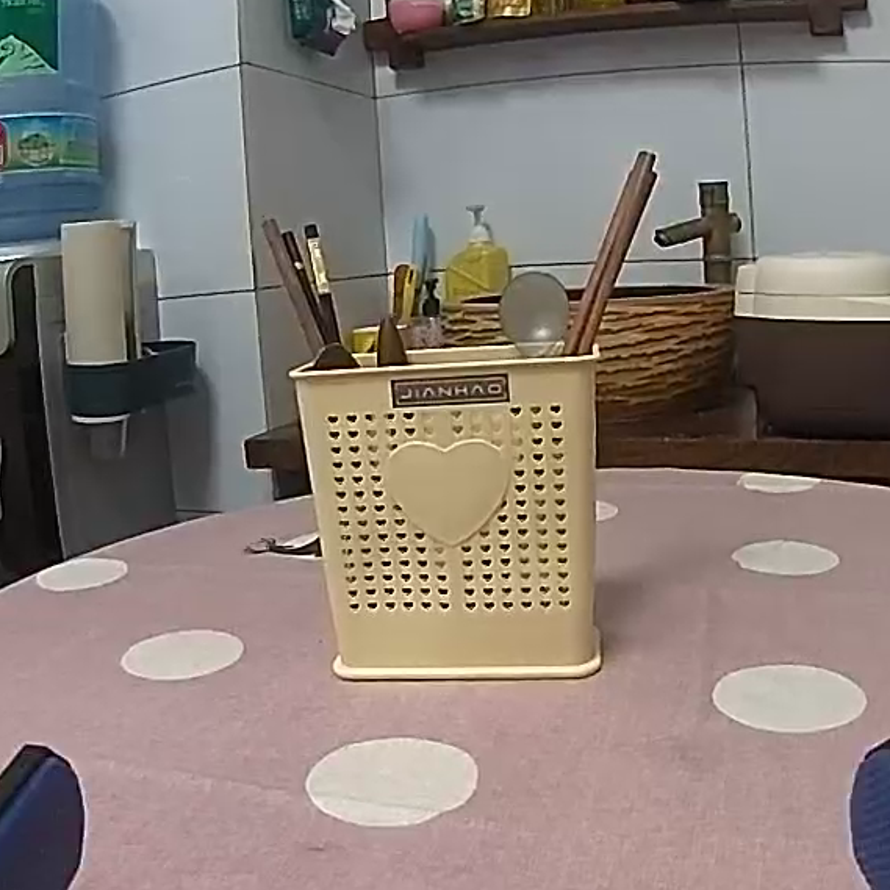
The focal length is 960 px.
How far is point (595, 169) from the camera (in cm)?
141.1
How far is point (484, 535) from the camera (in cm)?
44.7
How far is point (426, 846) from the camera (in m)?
0.326
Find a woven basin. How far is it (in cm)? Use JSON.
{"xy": [668, 338], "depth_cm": 105.5}
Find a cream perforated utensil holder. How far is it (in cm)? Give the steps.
Pixel: (451, 473)
Edges: (318, 516), (594, 511)
Apparent span = √((594 - 318)² + (516 - 511)²) = 276 px
True span ≈ 12.9 cm
Depth = focal length · true span / apparent span = 960 · 12.9 / 276 = 44.9 cm
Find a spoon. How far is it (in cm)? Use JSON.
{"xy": [538, 302], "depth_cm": 47.8}
